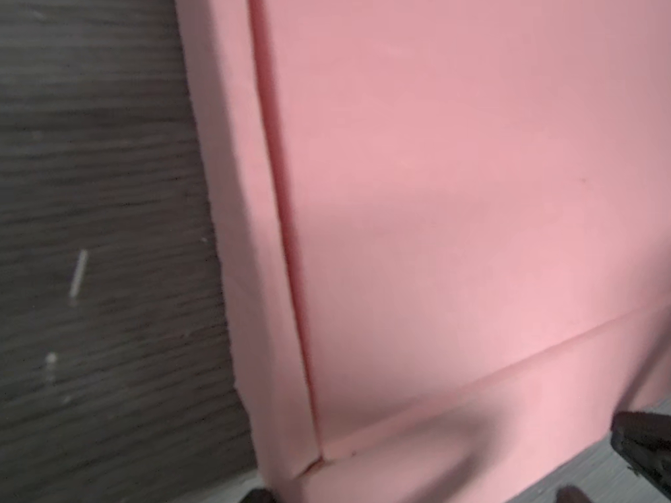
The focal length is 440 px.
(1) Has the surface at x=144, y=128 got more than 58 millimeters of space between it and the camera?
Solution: Yep.
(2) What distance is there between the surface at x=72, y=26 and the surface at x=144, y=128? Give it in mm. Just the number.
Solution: 20
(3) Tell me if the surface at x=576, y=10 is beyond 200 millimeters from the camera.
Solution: Nope.
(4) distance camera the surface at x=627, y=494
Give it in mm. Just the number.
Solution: 197
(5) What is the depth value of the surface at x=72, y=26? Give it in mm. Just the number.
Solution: 95
